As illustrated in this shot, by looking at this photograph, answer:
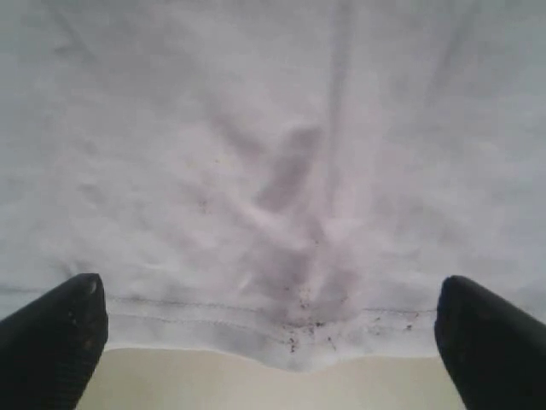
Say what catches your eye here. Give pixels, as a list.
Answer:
- stitched hem (256, 319)

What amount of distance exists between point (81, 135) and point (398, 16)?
121 millimetres

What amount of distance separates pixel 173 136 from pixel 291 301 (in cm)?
8.1

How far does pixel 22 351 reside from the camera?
82mm

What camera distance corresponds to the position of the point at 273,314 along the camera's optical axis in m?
0.175

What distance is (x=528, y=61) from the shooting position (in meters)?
0.142

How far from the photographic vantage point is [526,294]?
0.536ft

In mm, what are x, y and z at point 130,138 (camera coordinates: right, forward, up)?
(-53, 159, 19)

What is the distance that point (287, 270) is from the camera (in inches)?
6.67

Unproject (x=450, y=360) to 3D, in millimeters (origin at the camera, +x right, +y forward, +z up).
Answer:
(47, 112, -45)

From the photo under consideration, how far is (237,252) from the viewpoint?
0.169 meters

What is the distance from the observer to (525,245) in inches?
6.23

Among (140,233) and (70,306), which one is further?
(140,233)

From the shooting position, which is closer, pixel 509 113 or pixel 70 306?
pixel 70 306

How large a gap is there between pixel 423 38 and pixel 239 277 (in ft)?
0.367

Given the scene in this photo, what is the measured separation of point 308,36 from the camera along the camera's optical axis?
0.475ft

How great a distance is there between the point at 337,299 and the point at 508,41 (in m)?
0.112
